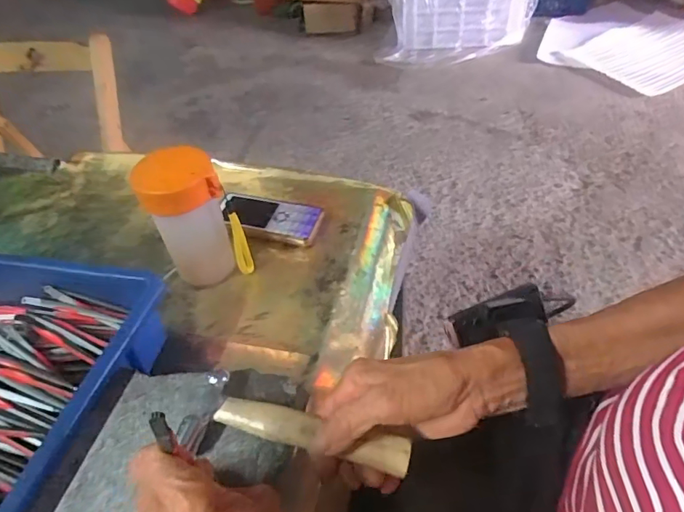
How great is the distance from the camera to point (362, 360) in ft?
1.084

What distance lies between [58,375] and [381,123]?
1.518 meters

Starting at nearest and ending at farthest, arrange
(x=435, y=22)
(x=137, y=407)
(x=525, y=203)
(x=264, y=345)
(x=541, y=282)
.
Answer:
(x=137, y=407), (x=264, y=345), (x=541, y=282), (x=525, y=203), (x=435, y=22)

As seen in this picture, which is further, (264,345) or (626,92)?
(626,92)

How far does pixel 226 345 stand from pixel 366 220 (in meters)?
0.214

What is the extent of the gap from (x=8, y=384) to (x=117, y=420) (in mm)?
98

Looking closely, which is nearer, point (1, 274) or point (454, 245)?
point (1, 274)

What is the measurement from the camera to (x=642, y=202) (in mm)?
1340

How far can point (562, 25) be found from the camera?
210.9 cm

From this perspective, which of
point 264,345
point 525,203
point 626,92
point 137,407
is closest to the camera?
point 137,407

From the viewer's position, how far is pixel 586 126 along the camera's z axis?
161.8 centimetres

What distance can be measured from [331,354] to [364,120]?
4.750 feet

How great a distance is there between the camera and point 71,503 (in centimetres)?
31.1

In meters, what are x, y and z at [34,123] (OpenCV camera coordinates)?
(-1.037, -0.448, 1.660)

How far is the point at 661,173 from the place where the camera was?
4.629 ft

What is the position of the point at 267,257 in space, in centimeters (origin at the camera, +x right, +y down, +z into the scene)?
(-8.2, 0.2, 54.3)

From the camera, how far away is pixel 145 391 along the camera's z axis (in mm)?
364

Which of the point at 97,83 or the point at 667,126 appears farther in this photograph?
the point at 667,126

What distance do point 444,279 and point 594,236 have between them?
403mm

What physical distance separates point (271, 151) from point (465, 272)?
2.561ft

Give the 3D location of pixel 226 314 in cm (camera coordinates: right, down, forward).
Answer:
(-11.3, 5.7, 48.6)

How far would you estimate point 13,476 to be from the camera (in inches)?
13.10

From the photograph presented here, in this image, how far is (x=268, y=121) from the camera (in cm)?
180.9
